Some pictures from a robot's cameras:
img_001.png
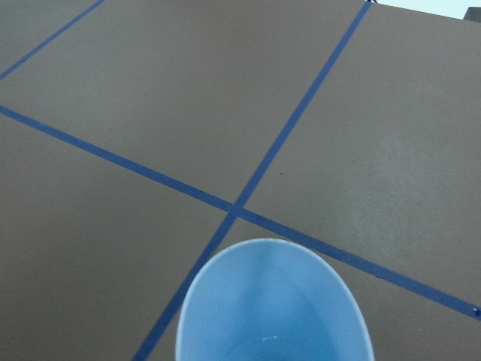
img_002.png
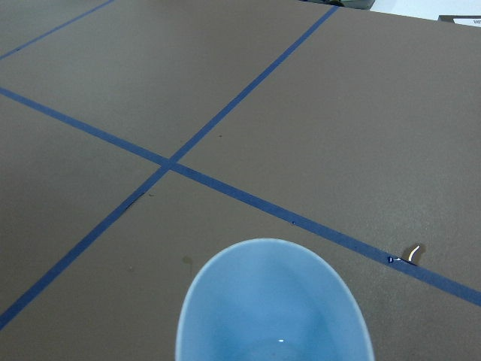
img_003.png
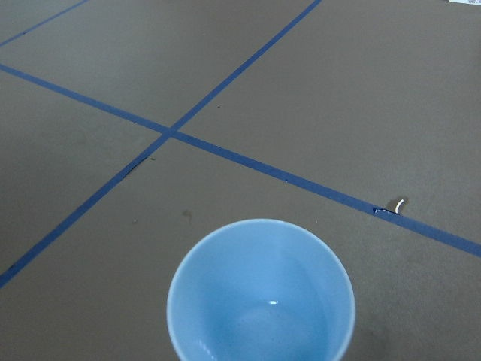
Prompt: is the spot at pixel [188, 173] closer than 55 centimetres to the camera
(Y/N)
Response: Y.

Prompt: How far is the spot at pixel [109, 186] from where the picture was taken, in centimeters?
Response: 31 centimetres, roughly.

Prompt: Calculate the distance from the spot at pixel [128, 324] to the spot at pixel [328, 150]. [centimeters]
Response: Looks like 21 centimetres.

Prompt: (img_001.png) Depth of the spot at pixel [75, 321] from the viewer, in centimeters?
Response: Somewhere near 28 centimetres.

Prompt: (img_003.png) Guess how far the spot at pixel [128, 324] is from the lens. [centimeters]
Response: Around 23 centimetres.

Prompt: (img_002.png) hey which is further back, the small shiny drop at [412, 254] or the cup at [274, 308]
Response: The small shiny drop, I'd say.

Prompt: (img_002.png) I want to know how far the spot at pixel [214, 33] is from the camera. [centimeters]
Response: Estimated at 52 centimetres.

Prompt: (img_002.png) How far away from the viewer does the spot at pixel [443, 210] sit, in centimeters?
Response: Roughly 27 centimetres.

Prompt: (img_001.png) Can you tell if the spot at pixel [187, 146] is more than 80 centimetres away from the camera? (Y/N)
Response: N.

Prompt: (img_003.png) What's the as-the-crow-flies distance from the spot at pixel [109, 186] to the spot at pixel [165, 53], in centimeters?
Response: About 23 centimetres.

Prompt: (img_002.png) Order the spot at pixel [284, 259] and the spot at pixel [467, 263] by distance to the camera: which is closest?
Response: Pretty sure it's the spot at pixel [284, 259].

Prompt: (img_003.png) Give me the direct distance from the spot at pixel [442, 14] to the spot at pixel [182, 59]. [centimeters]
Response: ~35 centimetres

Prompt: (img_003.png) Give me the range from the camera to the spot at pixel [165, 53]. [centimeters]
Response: The depth is 47 centimetres.

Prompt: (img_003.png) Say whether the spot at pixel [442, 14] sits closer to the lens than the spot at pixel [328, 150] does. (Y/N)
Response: N.

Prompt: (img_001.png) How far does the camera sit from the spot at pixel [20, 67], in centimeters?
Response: Approximately 48 centimetres.

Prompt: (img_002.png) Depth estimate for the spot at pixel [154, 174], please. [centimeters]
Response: It's 33 centimetres away.

